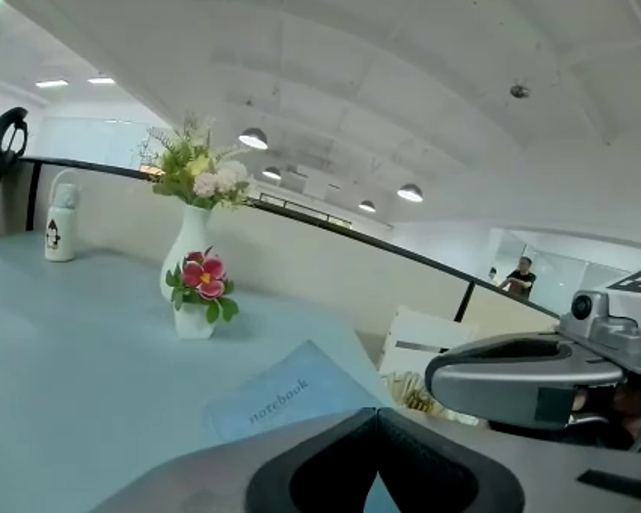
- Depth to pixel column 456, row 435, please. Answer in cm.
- 5.3 centimeters
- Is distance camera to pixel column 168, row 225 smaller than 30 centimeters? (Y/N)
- N
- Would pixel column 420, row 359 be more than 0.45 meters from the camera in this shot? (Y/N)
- Y
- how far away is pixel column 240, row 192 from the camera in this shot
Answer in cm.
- 42.8 centimeters
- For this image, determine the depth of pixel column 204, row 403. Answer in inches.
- 8.8 inches
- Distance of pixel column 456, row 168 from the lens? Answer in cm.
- 411.6 centimeters
